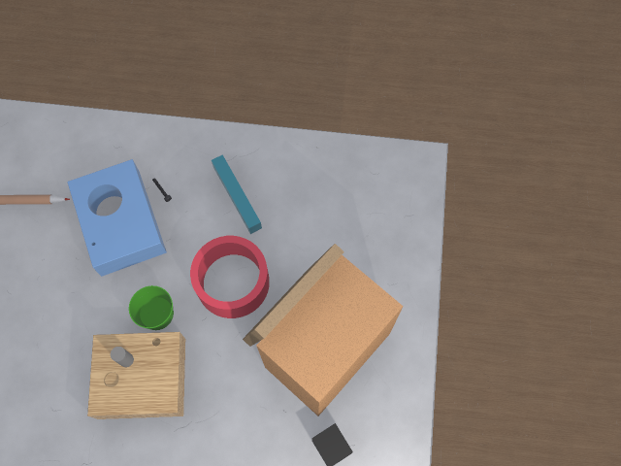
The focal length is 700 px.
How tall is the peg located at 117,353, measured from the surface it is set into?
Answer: About 3.9 centimetres.
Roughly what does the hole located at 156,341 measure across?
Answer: About 1.0 centimetres.
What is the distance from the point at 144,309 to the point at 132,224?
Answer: About 10.9 centimetres.
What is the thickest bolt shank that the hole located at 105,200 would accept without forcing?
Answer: About 4.4 centimetres.
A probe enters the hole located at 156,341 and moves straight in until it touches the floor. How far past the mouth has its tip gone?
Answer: About 0.8 centimetres.
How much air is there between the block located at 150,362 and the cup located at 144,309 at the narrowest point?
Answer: About 0.6 centimetres.
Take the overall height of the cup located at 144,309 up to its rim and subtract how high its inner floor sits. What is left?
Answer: About 3.2 centimetres.
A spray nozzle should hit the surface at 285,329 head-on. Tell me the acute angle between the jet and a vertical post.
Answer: About 0 degrees.
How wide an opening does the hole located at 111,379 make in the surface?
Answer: About 1.8 centimetres.
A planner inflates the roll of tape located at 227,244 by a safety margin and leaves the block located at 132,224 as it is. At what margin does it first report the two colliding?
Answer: About 5.0 centimetres.
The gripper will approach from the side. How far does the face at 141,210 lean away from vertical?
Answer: About 90 degrees.
